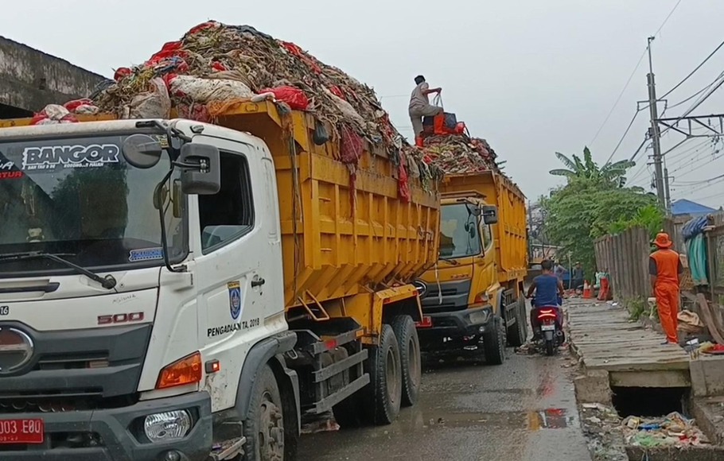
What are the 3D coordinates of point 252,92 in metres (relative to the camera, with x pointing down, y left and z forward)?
(-1.00, 0.79, 6.00)

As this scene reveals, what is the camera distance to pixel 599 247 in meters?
28.7

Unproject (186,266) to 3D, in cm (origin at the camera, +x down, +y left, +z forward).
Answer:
(20, 96, 454)

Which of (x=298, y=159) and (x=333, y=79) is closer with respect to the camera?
(x=298, y=159)

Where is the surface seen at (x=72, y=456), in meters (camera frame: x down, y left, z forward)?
(1.14, 1.45, 4.17)

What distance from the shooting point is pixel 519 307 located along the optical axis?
15719mm

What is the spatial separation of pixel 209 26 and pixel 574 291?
100 feet

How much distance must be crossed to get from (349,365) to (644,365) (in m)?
3.96

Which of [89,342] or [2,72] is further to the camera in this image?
[2,72]

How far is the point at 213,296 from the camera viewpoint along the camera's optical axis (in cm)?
485

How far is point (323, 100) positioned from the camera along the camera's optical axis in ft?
22.8

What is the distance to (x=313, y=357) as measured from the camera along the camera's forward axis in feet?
20.9

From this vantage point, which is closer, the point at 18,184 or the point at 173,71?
the point at 18,184

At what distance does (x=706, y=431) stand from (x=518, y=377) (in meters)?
3.26

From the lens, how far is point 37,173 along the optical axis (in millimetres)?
4617

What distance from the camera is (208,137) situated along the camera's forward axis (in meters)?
5.10

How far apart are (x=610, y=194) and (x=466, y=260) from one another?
825 inches

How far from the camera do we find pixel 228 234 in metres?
5.19

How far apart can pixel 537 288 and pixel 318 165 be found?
7825 mm

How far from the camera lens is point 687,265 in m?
12.8

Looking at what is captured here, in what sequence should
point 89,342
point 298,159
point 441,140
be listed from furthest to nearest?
1. point 441,140
2. point 298,159
3. point 89,342

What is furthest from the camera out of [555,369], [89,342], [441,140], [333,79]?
[441,140]

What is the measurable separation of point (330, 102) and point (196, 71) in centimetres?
124
